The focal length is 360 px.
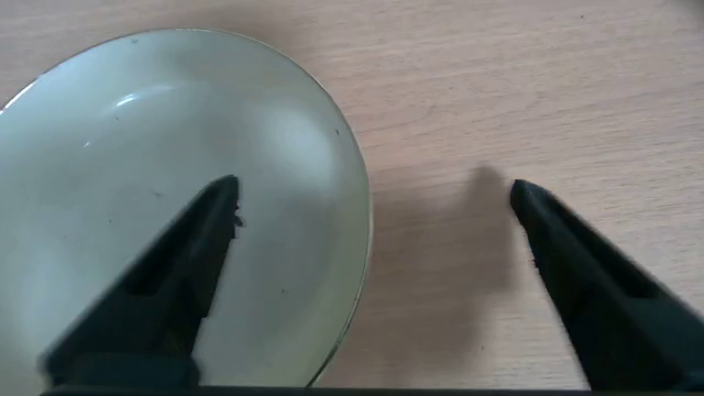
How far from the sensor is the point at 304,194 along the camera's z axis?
0.147 m

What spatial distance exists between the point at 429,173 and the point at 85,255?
0.151m

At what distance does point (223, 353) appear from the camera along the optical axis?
13.9 cm

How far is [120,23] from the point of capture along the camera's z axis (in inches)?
7.64

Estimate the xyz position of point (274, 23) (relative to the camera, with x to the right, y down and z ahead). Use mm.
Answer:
(-41, -91, 186)

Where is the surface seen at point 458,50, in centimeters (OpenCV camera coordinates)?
(5.1, -7.2, 17.2)

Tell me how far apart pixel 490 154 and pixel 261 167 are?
0.321 feet

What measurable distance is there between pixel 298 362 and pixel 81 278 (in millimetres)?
101

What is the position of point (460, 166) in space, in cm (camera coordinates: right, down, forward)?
(4.6, -1.4, 15.4)

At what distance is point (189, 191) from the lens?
0.153 meters

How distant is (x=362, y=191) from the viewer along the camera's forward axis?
0.441 feet

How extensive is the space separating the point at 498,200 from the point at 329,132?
74 millimetres

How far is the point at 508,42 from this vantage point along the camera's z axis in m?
0.172

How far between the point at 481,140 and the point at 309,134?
0.074 meters

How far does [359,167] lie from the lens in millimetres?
136

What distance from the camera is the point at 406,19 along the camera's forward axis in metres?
0.180

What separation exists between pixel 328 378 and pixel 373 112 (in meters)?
0.112

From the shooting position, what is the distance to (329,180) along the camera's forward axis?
14.4 cm
